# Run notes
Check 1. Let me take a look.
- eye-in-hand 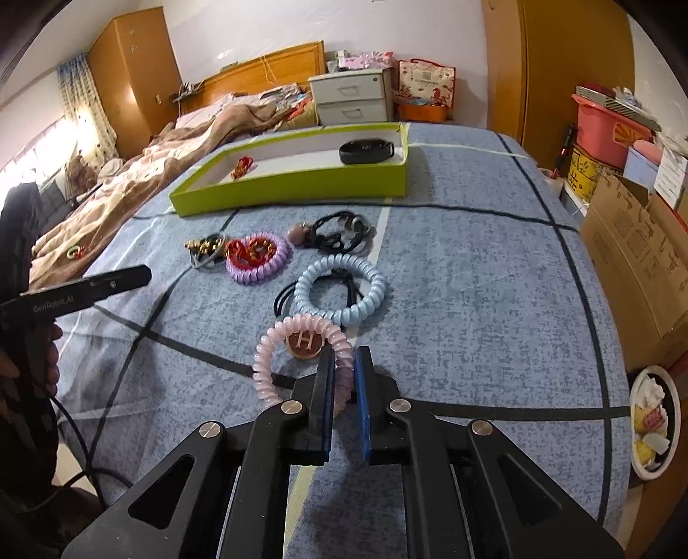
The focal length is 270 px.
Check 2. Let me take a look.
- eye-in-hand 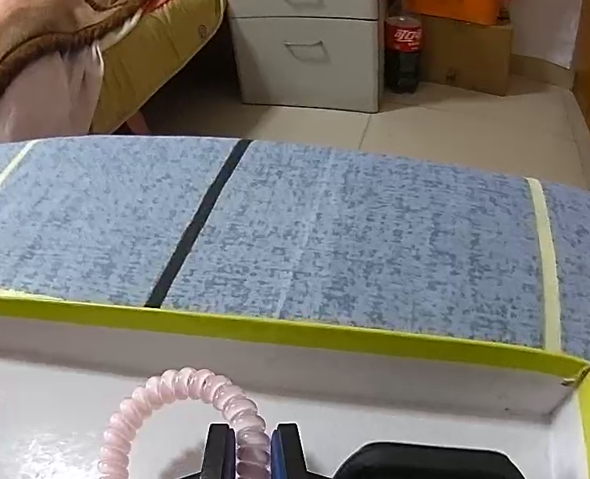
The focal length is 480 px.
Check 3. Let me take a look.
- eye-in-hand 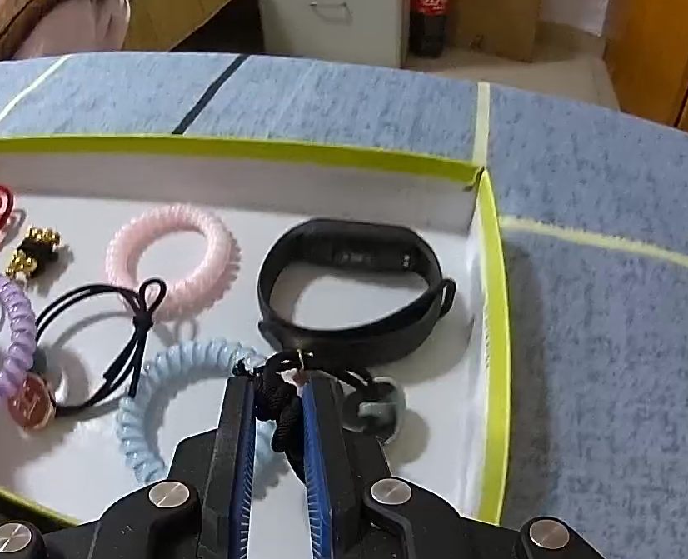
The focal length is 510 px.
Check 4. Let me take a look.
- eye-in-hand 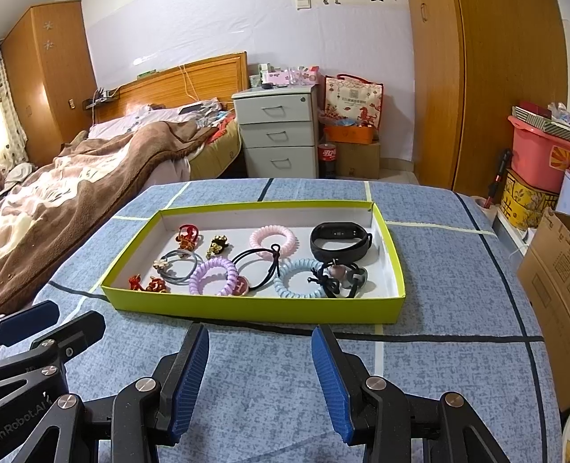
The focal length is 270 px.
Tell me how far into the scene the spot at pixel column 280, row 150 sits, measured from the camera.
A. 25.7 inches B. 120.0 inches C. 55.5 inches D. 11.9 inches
C.
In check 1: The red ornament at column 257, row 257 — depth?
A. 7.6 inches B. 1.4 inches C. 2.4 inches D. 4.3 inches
A.
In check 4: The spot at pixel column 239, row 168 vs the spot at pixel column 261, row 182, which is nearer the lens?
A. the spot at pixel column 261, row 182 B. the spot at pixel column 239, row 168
A.
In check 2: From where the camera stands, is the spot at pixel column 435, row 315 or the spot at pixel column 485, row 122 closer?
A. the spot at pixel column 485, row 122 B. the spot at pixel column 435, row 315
B.
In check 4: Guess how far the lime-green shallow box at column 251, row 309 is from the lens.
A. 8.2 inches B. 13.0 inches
A.
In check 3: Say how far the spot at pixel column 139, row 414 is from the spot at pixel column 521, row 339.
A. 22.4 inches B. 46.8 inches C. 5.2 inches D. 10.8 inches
C.
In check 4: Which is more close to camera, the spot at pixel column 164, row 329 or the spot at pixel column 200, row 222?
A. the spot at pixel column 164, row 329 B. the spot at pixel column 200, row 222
A.
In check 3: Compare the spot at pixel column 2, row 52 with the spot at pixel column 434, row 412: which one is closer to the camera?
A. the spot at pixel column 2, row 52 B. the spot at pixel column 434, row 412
B.
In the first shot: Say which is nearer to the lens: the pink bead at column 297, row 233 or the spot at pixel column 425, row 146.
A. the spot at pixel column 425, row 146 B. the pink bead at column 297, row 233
B.
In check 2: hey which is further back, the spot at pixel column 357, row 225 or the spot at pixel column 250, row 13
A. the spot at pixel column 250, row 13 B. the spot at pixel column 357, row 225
A.
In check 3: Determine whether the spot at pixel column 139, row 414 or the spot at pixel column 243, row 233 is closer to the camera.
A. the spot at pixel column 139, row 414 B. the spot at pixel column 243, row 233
A.
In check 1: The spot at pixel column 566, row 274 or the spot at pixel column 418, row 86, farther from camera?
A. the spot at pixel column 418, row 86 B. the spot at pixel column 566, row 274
A.
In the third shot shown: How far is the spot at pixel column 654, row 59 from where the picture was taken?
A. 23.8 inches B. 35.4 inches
B.
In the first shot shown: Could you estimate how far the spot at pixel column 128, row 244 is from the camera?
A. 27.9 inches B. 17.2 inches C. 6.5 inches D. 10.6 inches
D.
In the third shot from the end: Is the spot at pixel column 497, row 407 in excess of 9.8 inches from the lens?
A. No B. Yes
A.
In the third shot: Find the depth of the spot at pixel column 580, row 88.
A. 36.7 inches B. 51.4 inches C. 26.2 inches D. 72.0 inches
B.
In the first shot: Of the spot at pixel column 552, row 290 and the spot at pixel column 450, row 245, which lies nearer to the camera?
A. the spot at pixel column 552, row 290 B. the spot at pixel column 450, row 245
A.
